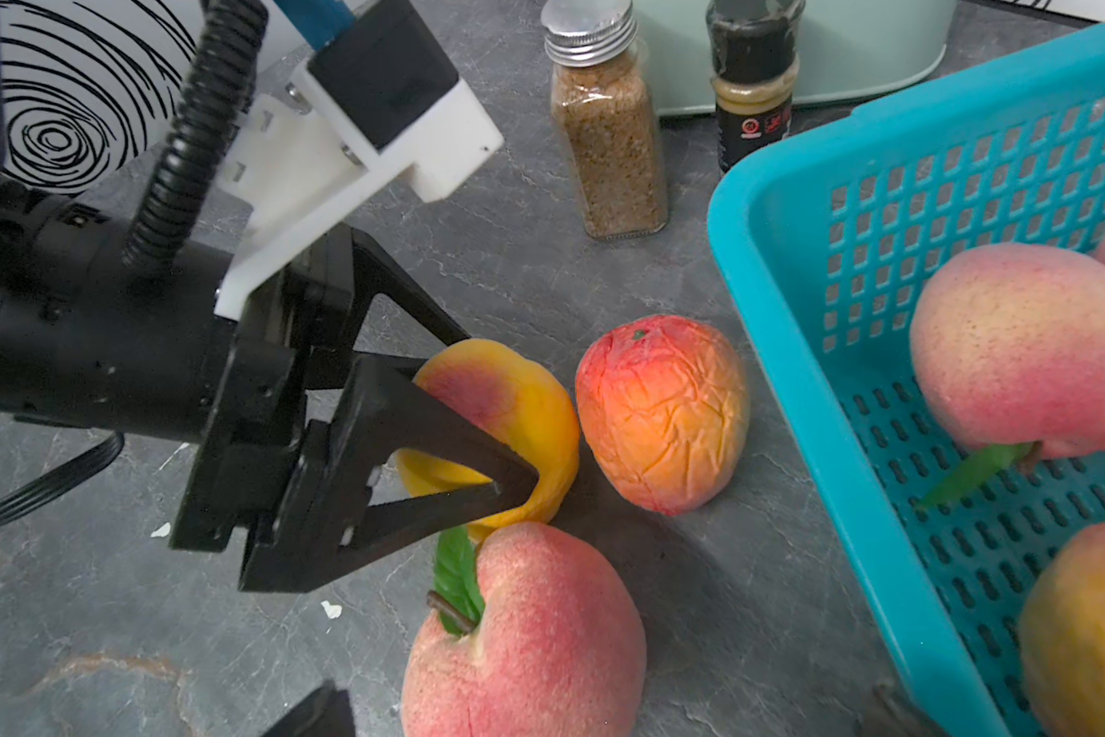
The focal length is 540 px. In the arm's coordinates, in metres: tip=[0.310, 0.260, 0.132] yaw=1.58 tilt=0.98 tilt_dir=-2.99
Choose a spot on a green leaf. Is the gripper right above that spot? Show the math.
Green leaf: pixel (458, 574)
Spot straight below the gripper: (673, 663)
Offset right in the image ≈ -0.068 m
Offset up in the image ≈ 0.025 m
Image right, in the arm's axes = (cos(yaw), sin(yaw)) = (cos(1.58), sin(1.58)) = (-0.009, 1.000)
Image up, in the arm's axes = (-sin(yaw), cos(yaw)) = (-1.000, -0.009)
Move = offset right × image right + offset up × image up = -0.068 × (-0.009, 1.000) + 0.025 × (-1.000, -0.009) = (-0.024, -0.068) m
Target = tip + move = (0.310, 0.260) + (-0.024, -0.068) = (0.286, 0.192) m
Distance to move = √((-0.024)² + (-0.068)²) = 0.072 m
Lined up (within 0.02 m)? 0.072 ≥ 0.02, so no
